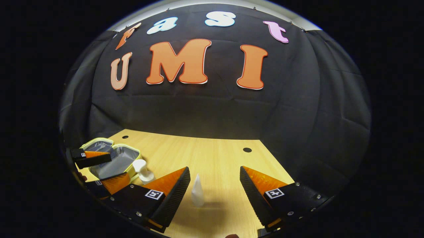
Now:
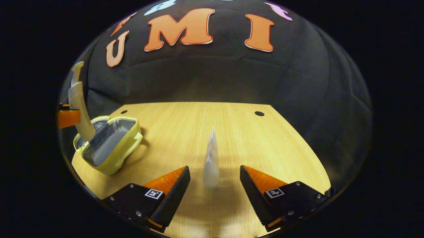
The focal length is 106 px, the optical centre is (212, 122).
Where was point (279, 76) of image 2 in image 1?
[268, 112]
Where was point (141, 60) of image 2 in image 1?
[143, 92]
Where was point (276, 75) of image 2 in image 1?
[266, 112]
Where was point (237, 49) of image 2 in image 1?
[229, 90]
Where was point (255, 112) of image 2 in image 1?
[243, 149]
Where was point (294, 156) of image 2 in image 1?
hidden
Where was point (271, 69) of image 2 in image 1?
[261, 107]
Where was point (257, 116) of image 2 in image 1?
[244, 152]
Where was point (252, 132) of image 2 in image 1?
[237, 168]
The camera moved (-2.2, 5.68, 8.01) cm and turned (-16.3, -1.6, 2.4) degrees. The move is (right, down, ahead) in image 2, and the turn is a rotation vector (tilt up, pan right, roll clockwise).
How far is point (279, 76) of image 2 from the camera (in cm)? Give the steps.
Match in image 1: (268, 112)
Lens distortion: too large to triangulate
Depth ~ 48.1 cm
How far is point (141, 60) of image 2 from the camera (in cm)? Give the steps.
Match in image 1: (143, 92)
Lens distortion: too large to triangulate
Depth ~ 39.5 cm
